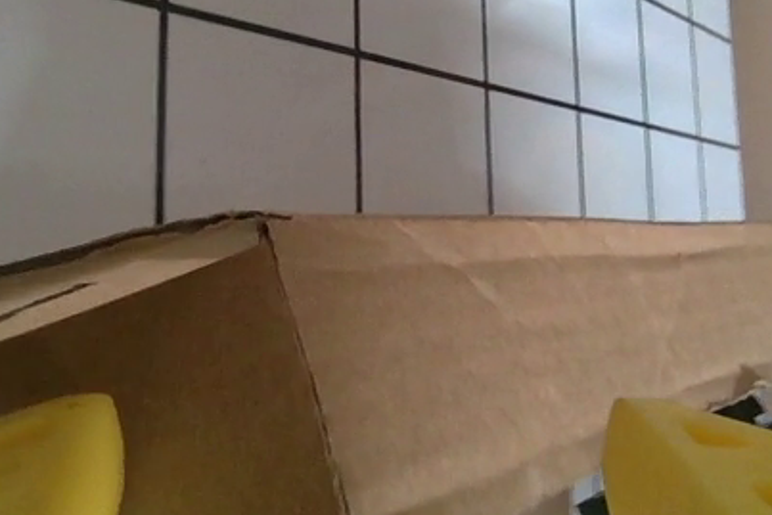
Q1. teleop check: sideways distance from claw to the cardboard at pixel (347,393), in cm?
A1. Left 0.2 centimeters

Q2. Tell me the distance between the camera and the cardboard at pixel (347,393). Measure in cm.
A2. 10.2 centimeters

